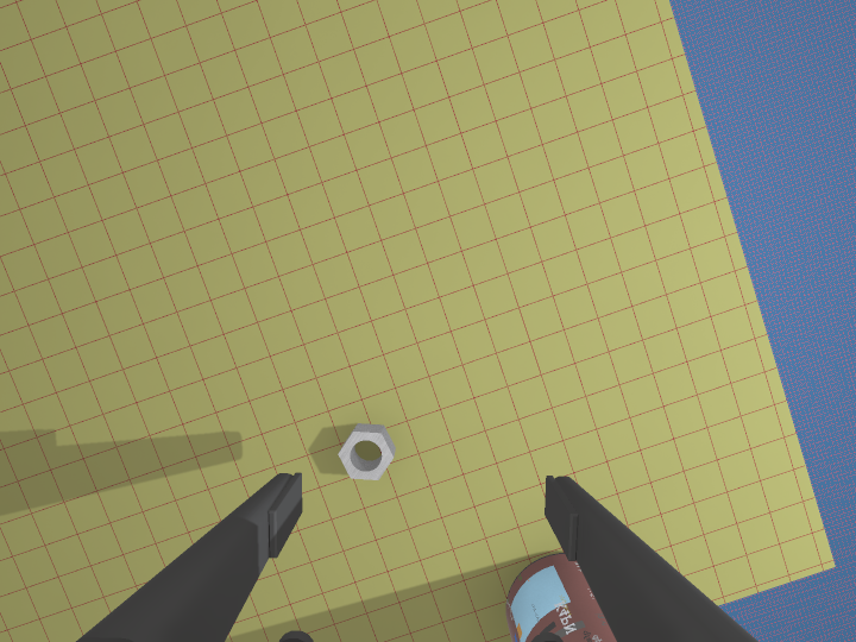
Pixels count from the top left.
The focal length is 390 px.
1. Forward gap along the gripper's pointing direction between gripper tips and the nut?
0.088 m
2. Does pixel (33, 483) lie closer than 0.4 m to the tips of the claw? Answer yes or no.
yes
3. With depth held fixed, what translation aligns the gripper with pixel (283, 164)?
left by 0.076 m, up by 0.131 m
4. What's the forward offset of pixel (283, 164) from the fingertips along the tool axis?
0.099 m
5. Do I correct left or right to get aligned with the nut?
left
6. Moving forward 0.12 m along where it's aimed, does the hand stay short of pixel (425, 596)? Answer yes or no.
no
